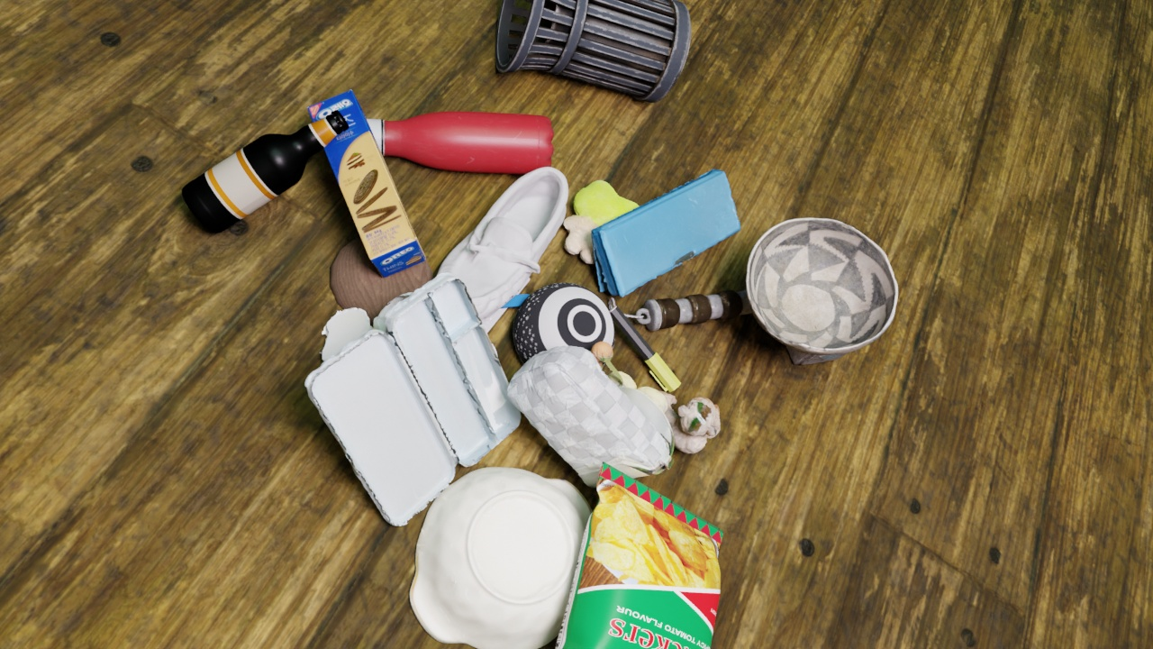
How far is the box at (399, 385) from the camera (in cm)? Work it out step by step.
Edges: (382, 309), (473, 464)
Real size parallel to the image plane ≈ 17.7 cm
Size in pixels = √((473 - 382)² + (464 - 309)²) = 180 px
Focal length ≈ 830 px
Distance from the camera = focal length × real size / size in pixels = 830 × 17.7 / 180 = 81.6 cm
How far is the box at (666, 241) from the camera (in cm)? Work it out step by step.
Edges: (596, 269), (733, 200)
Real size parallel to the image plane ≈ 19.7 cm
Size in pixels = √((733 - 596)² + (269 - 200)²) = 153 px
Distance from the camera = focal length × real size / size in pixels = 830 × 19.7 / 153 = 106.9 cm
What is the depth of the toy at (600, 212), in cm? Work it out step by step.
Edges: (615, 190), (566, 251)
Real size parallel to the image plane ≈ 10.0 cm
Size in pixels = √((615 - 566)² + (251 - 190)²) = 78 px
Distance from the camera = focal length × real size / size in pixels = 830 × 10.0 / 78 = 106.4 cm
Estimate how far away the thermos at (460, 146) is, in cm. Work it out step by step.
Edges: (374, 137), (552, 144)
Real size parallel to the image plane ≈ 21.7 cm
Size in pixels = √((552 - 374)² + (144 - 137)²) = 178 px
Distance from the camera = focal length × real size / size in pixels = 830 × 21.7 / 178 = 101.2 cm
